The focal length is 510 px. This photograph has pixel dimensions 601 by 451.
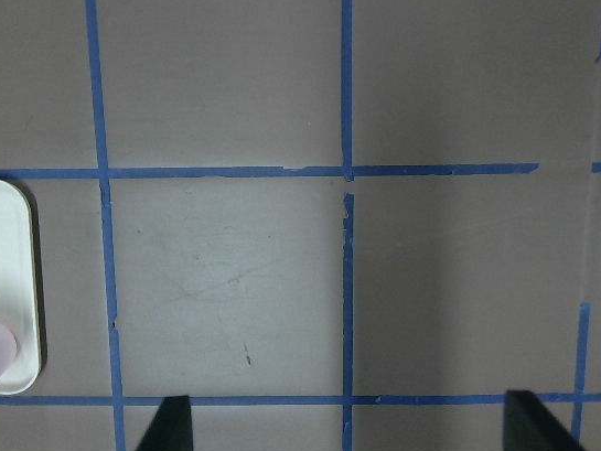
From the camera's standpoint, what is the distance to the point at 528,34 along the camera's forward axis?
476 mm

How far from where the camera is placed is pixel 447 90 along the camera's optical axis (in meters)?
0.486

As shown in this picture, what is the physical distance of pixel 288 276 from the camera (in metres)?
0.518

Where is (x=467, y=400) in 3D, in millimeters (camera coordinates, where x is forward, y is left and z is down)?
(536, -174, 184)

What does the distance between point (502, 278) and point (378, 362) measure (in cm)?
15.2

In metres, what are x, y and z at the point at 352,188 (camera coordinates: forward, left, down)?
(0.502, -0.051, -0.037)

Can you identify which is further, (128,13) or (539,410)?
(128,13)

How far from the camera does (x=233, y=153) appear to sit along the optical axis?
0.499 metres

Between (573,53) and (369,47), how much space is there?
0.193 metres

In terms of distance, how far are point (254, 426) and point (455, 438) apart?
214 millimetres

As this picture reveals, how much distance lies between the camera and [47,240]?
51.6cm

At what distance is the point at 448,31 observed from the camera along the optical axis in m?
0.477

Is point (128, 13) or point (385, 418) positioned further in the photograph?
point (385, 418)

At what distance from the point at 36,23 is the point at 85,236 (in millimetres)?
207

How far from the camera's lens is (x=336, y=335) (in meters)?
0.527

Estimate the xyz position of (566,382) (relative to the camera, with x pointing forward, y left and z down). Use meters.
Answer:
(0.531, -0.277, 0.163)

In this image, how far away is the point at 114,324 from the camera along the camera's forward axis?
0.529m

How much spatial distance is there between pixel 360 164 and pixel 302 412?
26.6 cm

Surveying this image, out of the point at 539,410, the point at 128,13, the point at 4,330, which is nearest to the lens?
the point at 539,410

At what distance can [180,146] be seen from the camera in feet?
1.636

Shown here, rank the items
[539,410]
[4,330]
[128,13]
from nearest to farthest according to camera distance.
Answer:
[539,410], [128,13], [4,330]

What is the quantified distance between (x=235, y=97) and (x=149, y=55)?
9.0 centimetres

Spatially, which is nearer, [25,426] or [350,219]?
[350,219]
